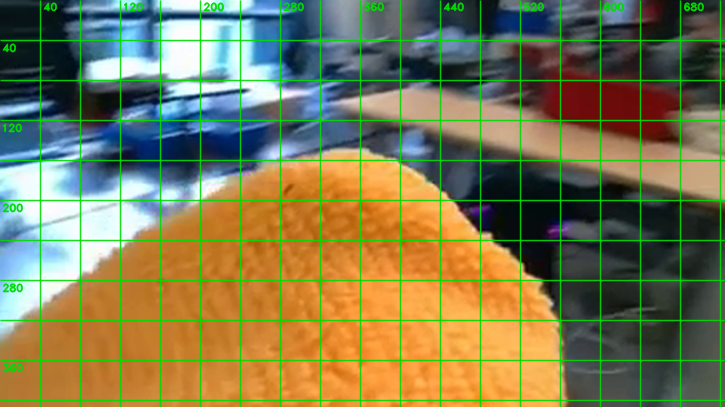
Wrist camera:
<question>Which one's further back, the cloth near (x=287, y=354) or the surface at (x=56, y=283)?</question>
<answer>The surface at (x=56, y=283).</answer>
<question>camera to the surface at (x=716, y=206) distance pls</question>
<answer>1.95m.</answer>
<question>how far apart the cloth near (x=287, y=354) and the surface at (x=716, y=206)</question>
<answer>2.20m.</answer>
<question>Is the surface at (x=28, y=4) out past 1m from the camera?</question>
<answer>Yes.</answer>
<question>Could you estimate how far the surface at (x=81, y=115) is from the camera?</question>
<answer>2.55m.</answer>
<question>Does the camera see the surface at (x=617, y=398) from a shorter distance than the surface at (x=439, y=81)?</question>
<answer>Yes.</answer>
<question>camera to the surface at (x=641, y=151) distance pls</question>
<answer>2.45m.</answer>
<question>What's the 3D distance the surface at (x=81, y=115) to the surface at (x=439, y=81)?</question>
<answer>1.70m.</answer>
